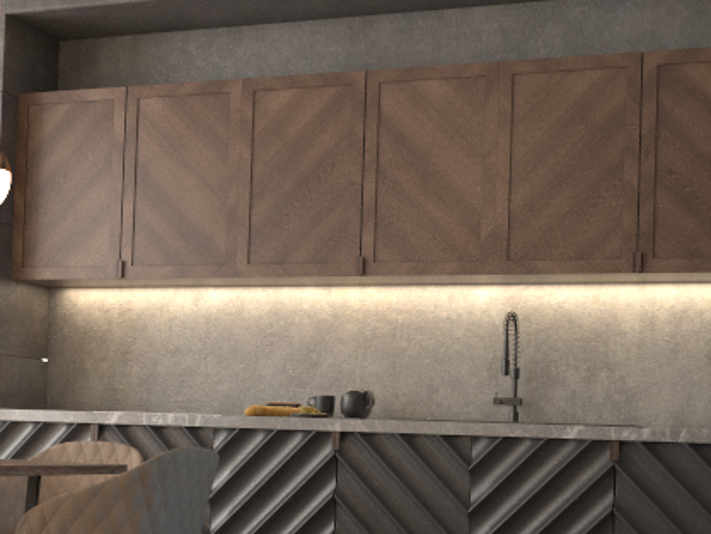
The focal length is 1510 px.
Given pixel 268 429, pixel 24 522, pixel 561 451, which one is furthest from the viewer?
pixel 268 429

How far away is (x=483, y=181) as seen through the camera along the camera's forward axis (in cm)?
619

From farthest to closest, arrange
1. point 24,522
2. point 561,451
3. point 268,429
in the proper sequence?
point 268,429 → point 561,451 → point 24,522

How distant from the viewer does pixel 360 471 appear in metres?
5.98

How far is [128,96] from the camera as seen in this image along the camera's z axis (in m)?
6.77

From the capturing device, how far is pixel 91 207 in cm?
678

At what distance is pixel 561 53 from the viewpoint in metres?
6.52

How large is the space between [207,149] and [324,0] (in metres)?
0.81

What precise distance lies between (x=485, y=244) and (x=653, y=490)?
3.97ft

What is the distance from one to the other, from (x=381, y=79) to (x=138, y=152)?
3.78 ft

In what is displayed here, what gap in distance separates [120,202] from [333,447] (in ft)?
5.15

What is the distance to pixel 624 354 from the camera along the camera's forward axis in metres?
6.28

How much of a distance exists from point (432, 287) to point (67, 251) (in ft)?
5.45

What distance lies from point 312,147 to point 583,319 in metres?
1.35

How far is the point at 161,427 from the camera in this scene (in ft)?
20.7

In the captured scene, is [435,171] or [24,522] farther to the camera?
[435,171]

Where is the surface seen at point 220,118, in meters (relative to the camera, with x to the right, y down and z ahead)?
(-0.59, -0.64, 6.62)

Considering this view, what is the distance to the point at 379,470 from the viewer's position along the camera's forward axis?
5968 mm

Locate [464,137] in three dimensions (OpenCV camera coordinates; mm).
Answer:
(439, -522, 6248)

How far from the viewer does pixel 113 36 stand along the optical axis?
23.7 ft

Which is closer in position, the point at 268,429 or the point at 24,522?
the point at 24,522

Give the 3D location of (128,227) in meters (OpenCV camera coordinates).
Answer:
(-1.01, -0.17, 6.69)
